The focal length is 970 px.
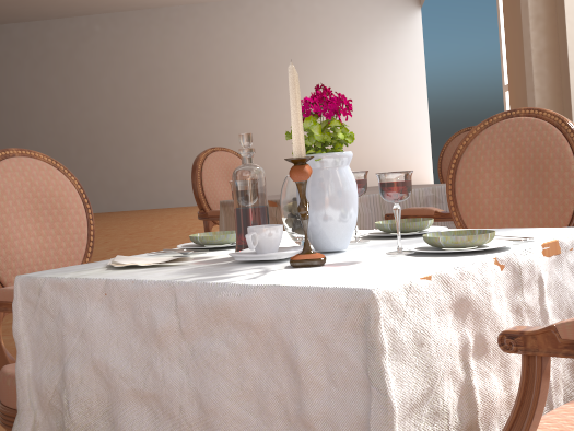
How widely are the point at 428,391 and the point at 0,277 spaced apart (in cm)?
125

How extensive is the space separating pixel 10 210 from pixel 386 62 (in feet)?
55.9

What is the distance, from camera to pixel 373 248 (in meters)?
1.76

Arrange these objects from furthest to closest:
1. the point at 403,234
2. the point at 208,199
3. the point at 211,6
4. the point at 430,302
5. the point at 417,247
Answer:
1. the point at 211,6
2. the point at 208,199
3. the point at 403,234
4. the point at 417,247
5. the point at 430,302

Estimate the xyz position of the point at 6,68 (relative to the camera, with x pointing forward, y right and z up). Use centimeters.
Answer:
(1941, -575, 301)

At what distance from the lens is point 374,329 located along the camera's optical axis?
1.27m

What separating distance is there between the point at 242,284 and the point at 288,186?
0.47 m

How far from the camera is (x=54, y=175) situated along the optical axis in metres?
2.42

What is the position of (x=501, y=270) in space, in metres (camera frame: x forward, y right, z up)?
(1.55, 0.33, -0.09)

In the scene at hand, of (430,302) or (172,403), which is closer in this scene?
(430,302)

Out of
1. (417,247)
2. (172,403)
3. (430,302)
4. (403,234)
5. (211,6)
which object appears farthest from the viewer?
(211,6)

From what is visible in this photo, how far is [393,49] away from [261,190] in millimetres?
17491

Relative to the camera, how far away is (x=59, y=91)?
63.5 feet

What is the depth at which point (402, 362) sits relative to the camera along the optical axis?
1.31 meters

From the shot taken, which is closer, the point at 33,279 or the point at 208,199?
the point at 33,279

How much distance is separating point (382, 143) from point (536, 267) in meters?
17.5

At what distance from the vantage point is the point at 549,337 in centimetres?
129

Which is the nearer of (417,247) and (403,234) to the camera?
(417,247)

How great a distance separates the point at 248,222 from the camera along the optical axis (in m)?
1.76

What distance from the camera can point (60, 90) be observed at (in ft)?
63.5

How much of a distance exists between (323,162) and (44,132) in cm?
1851

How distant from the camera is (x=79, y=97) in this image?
19.3 meters

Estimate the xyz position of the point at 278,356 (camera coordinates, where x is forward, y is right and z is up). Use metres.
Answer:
(1.37, -0.01, -0.20)
